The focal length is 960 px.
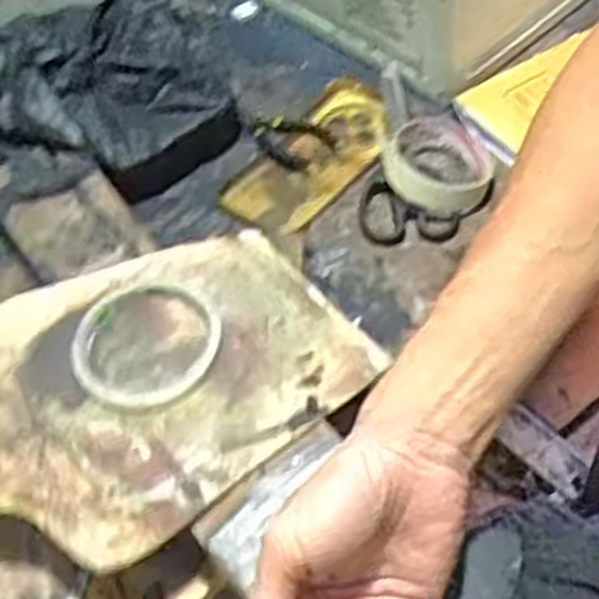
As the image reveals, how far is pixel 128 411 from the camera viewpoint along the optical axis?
0.585 m

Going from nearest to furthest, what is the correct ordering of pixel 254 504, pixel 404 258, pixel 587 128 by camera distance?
pixel 587 128, pixel 254 504, pixel 404 258

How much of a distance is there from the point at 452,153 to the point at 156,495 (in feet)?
1.385

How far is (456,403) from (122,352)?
0.811 feet

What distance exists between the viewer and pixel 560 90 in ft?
1.523

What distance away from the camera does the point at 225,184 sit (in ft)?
2.647

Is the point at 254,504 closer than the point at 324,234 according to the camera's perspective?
Yes

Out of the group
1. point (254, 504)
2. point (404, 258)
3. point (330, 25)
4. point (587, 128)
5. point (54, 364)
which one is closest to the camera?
point (587, 128)

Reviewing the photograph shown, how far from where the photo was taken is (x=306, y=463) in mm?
563

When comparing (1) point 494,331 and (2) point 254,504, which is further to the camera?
(2) point 254,504

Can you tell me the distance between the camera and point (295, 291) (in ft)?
2.135

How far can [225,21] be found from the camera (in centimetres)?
97.7

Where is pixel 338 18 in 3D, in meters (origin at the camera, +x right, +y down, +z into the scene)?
(0.038, -0.272, 0.919)

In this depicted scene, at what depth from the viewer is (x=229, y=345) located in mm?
613

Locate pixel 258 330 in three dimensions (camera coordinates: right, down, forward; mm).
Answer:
(-26, 20, 623)

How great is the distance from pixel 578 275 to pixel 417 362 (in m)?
0.088

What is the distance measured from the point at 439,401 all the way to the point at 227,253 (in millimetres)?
257

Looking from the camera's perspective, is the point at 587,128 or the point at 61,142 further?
the point at 61,142

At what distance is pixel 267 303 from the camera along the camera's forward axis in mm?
639

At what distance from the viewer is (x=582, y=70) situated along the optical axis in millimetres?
459

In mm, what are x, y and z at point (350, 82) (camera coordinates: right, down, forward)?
(46, -200, 875)

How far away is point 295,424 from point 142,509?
100mm

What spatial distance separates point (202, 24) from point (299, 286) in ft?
1.381
